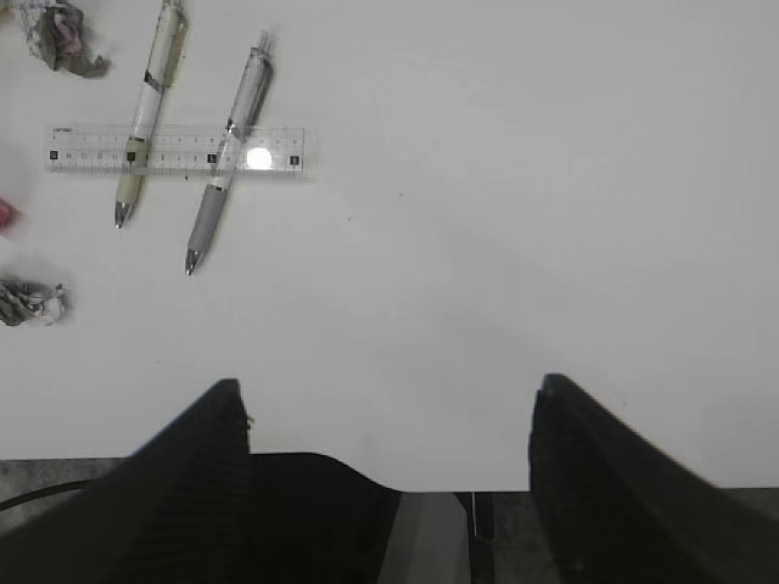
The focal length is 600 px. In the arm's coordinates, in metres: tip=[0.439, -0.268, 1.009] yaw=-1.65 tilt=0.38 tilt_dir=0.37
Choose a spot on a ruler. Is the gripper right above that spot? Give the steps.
Ruler: pixel (85, 149)
Going straight down, the gripper lands at: (445, 280)
Offset right in the picture ≈ -0.217 m
Offset up in the picture ≈ 0.077 m
Picture right, in the arm's axes = (cos(yaw), sin(yaw)) = (cos(-1.65), sin(-1.65)) = (-0.079, -0.997)
Picture up, in the arm's axes = (-sin(yaw), cos(yaw)) = (0.997, -0.079)
Move = offset right × picture right + offset up × picture up = -0.217 × (-0.079, -0.997) + 0.077 × (0.997, -0.079) = (0.094, 0.210) m
Target = tip + move = (0.439, -0.268) + (0.094, 0.210) = (0.533, -0.058) m
Distance to move = √(0.094² + 0.210²) = 0.230 m
Lined up (within 0.02 m)? 0.230 ≥ 0.02, so no
